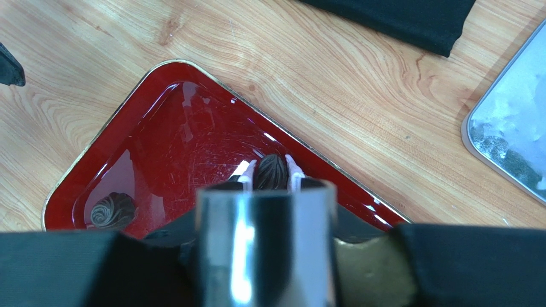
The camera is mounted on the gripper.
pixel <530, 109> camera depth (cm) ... 19.3
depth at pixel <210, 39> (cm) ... 23.0
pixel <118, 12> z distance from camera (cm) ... 24.4
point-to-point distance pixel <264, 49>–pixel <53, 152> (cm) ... 19.6
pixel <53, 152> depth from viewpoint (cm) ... 22.9
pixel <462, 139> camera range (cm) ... 19.3
